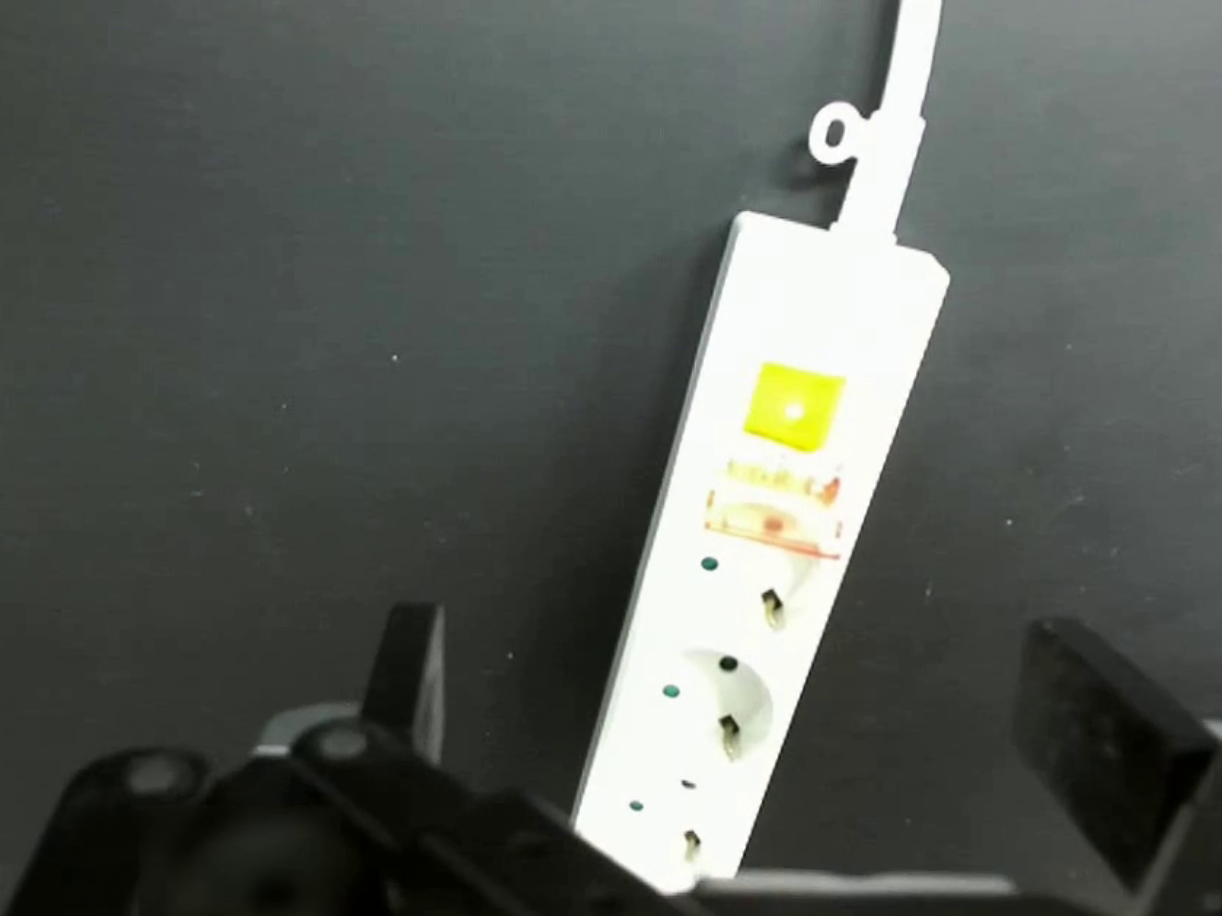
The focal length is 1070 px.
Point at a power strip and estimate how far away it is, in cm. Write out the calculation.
Position in the image: (828, 293)
Endpoints: (684, 413), (881, 467)
Size in pixels = √((881 − 684)² + (467 − 413)²) = 204 px
Physical size ≈ 5.3 cm
Depth = focal length × physical size / size in pixels = 1070 × 5.3 / 204 = 27.8 cm
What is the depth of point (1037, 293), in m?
0.28
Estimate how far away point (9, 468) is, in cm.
34.2
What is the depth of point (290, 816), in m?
0.11
